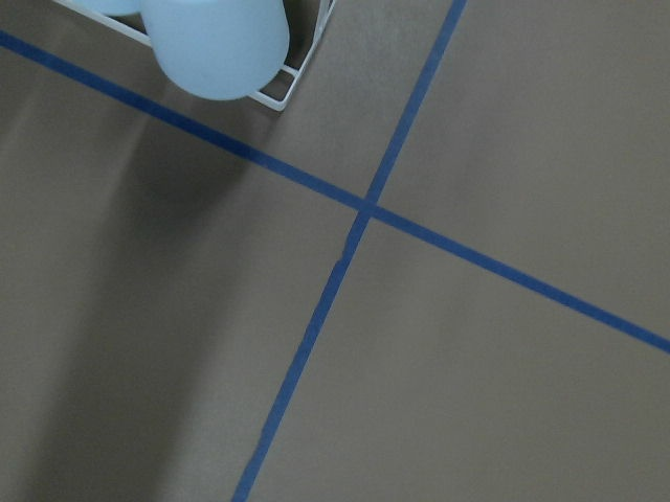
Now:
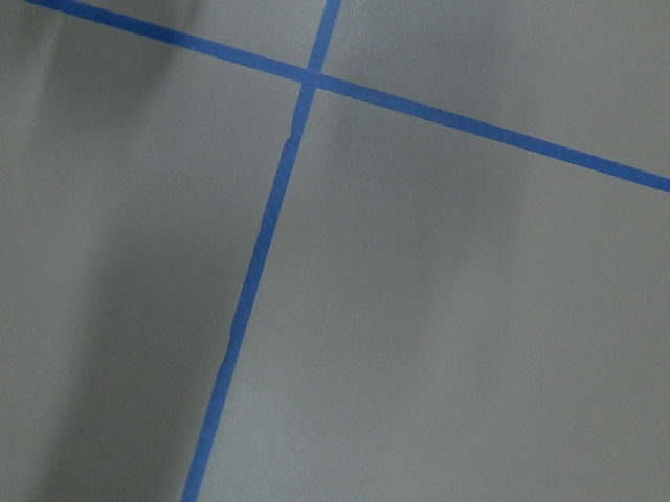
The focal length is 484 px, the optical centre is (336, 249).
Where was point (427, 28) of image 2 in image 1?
[475, 178]
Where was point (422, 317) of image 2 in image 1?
[435, 439]
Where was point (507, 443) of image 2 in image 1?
out of view
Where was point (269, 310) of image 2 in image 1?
[299, 417]
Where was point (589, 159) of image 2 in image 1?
[597, 314]
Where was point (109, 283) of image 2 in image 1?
[154, 375]
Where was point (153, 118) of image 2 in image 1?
[218, 225]
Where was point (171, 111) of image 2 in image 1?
[236, 221]
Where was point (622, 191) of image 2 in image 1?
[621, 346]
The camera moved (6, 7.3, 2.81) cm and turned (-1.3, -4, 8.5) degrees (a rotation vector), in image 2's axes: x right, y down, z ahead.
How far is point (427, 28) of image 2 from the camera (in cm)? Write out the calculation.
Match in image 1: (475, 178)
Lens distortion: small
With the camera's turn undone = (475, 178) rotated by (1.3, 4, -8.5) degrees = (500, 142)
Disparity in y = 142 - 28 = 114 px
Pixels from centre = 142 - 249 = -107 px
Depth = (focal length · move down - pixels from centre · move ahead) / disparity = (484 · 7.3 - (-107) · 2.81) / 114 = (3533.2 - (-300.67)) / 114 = 3833.87 / 114 = 33.6 cm
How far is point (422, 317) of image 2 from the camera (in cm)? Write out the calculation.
Match in image 1: (435, 439)
Lens distortion: small
With the camera's turn undone = (435, 439) rotated by (1.3, 4, -8.5) degrees = (496, 411)
Disparity in y = 411 - 317 = 94 px
Pixels from centre = 411 - 249 = 162 px
Depth = (focal length · move down - pixels from centre · move ahead) / disparity = (484 · 7.3 - 162 · 2.81) / 94 = (3533.2 - 455.22) / 94 = 3077.98 / 94 = 32.7 cm
